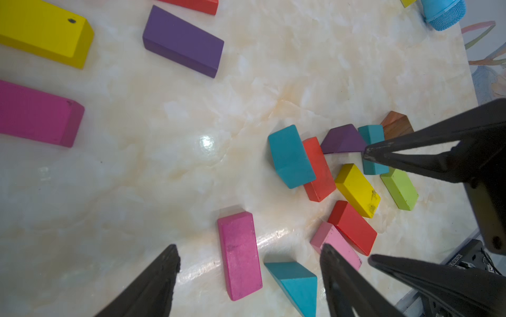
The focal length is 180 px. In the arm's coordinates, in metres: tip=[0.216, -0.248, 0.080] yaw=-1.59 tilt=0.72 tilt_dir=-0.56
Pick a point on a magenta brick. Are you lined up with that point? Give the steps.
Magenta brick: pixel (239, 255)
Where the gripper would land if lowered vertically: (223, 229)
Gap right in the picture ≈ 0.013 m
Gap up in the picture ≈ -0.022 m
Picture right, in the arm's axes = (cos(yaw), sin(yaw)) = (cos(-1.59), sin(-1.59)) = (-0.019, -1.000)
Picture up, in the arm's axes = (-sin(yaw), cos(yaw)) = (1.000, -0.019)
Move = gap right × picture right + gap up × picture up = 0.013 × (-0.019, -1.000) + (-0.022) × (1.000, -0.019) = (-0.022, -0.013) m
Target = tip + move = (0.216, -0.248) + (-0.022, -0.013) = (0.194, -0.261) m
Distance to move = √((-0.022)² + (-0.013)²) = 0.026 m
Lined up (within 0.02 m)? 0.026 ≥ 0.02, so no
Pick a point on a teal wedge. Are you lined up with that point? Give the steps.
Teal wedge: pixel (295, 283)
Where the gripper would land if lowered vertically: (223, 229)
Gap right in the picture ≈ 0.058 m
Gap up in the picture ≈ -0.043 m
Picture right, in the arm's axes = (cos(yaw), sin(yaw)) = (cos(-1.59), sin(-1.59)) = (-0.019, -1.000)
Picture up, in the arm's axes = (-sin(yaw), cos(yaw)) = (1.000, -0.019)
Move = gap right × picture right + gap up × picture up = 0.058 × (-0.019, -1.000) + (-0.043) × (1.000, -0.019) = (-0.044, -0.057) m
Target = tip + move = (0.216, -0.248) + (-0.044, -0.057) = (0.172, -0.305) m
Distance to move = √((-0.044)² + (-0.057)²) = 0.072 m
Lined up (within 0.02 m)? 0.072 ≥ 0.02, so no
